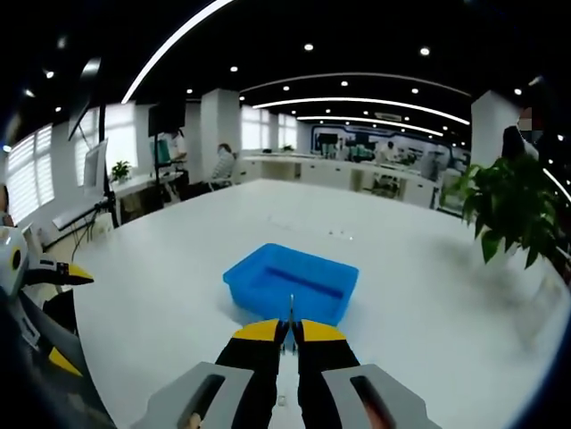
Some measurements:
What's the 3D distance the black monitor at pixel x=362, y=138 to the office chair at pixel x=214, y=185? Estimated: 426.9 cm.
